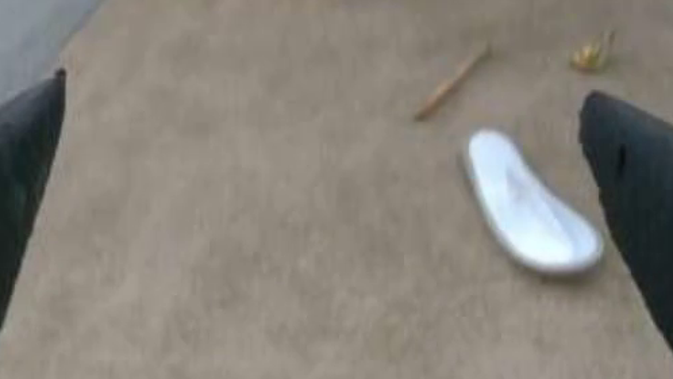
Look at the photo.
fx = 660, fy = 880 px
viewer distance to the wooden stick at <453, 80> (inches) = 43.8
width across the slipper at <530, 218> (inches) = 3.6
